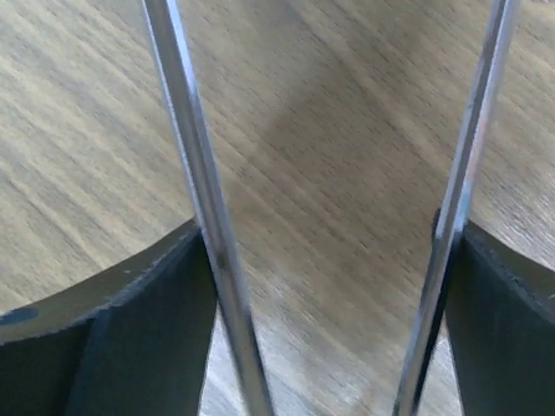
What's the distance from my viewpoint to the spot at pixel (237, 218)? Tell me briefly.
15 centimeters or so.
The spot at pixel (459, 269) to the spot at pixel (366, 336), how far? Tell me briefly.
Close to 4 centimeters.
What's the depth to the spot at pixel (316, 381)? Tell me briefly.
About 15 centimeters from the camera.
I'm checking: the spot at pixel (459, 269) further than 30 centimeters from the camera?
No.
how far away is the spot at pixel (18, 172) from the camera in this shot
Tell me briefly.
About 16 centimeters from the camera.
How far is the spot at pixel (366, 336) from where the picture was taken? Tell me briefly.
I'd estimate 15 centimeters.
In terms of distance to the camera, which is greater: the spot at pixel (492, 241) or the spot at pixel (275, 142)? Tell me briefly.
The spot at pixel (275, 142), by depth.
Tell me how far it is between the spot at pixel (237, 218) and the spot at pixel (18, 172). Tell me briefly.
Estimated: 7 centimeters.
